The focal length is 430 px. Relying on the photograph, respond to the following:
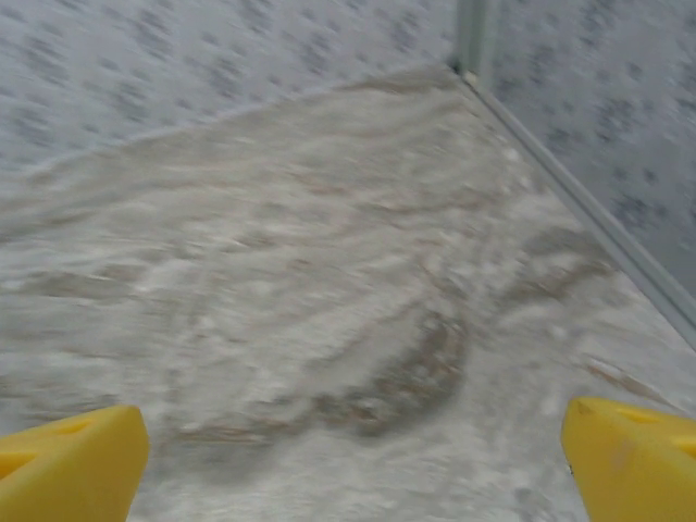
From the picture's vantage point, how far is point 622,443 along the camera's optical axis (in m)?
0.075

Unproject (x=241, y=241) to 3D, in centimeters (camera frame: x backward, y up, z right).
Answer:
(-38.0, 1.7, -9.7)

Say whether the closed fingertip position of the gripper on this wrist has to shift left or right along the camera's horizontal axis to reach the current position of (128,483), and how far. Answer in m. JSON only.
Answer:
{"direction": "left", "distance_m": 0.047}

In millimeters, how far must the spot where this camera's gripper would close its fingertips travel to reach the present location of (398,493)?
180

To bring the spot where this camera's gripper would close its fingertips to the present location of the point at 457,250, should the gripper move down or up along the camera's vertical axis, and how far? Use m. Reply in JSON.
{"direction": "up", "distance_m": 0.044}

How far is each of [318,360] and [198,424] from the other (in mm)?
89

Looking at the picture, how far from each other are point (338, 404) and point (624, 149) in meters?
0.378

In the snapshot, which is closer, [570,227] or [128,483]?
[128,483]

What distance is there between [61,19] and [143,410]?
1.232ft

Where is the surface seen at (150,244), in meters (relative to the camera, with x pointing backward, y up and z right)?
(-0.392, 0.015, -0.185)

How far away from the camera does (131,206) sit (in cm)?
43.0

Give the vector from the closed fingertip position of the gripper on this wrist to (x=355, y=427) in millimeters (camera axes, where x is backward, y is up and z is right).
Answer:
(-174, -70, 2)

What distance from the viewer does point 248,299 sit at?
13.39 inches

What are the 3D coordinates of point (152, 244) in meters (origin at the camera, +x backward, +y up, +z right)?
(-0.391, 0.015, -0.183)

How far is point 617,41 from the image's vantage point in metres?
0.396

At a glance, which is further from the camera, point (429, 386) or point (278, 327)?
point (278, 327)

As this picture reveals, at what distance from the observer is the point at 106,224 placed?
0.417 meters

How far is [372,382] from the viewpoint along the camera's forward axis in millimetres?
285

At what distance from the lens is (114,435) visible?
0.272 ft

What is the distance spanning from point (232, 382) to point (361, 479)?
110 mm

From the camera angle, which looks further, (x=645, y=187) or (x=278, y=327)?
(x=645, y=187)

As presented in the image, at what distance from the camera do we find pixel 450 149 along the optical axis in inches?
16.83

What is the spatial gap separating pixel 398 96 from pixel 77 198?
37.4cm

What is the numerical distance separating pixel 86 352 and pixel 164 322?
0.062 metres

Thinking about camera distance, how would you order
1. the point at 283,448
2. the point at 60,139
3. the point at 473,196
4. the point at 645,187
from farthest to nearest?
the point at 60,139, the point at 645,187, the point at 473,196, the point at 283,448

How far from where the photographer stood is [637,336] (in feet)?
0.930

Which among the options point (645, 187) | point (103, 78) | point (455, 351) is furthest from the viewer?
point (103, 78)
